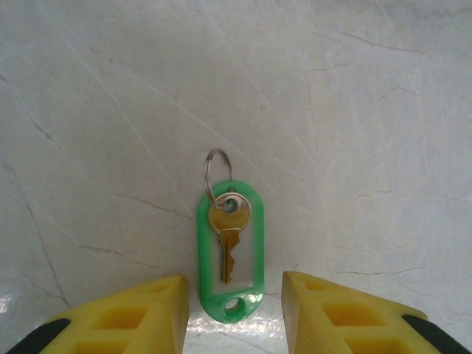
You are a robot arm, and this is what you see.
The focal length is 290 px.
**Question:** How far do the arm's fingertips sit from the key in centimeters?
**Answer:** 2.1cm.

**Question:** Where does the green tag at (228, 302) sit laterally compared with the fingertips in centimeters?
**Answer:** Left: 0.2cm.

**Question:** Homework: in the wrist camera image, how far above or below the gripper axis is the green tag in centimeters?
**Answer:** Down: 1.0cm.

